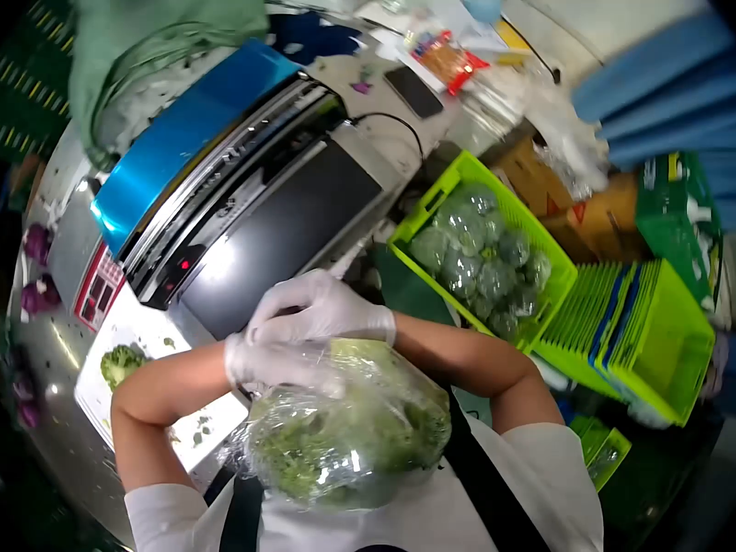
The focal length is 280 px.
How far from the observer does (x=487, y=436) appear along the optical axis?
0.676 feet

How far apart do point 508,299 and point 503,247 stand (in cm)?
18.3

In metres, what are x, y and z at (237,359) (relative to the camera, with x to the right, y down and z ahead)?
(-0.118, 0.076, 0.230)

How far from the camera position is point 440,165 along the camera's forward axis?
4.073 ft

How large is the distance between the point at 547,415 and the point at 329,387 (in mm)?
242

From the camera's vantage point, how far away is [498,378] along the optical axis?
0.897 feet

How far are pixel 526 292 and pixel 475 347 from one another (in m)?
0.697

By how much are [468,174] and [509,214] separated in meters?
0.206

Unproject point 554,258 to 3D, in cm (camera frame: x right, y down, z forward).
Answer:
(65.8, -6.3, 84.1)

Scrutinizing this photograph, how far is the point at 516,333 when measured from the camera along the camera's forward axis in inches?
32.93

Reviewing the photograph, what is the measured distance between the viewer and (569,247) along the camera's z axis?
1.064m

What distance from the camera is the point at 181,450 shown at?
19.23 inches

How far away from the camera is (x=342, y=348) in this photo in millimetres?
206

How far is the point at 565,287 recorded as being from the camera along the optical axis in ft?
2.697

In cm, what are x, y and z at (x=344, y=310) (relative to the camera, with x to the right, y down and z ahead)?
(-2.0, 2.9, 23.9)

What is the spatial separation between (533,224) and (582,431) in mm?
1079

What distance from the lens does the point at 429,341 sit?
269 millimetres
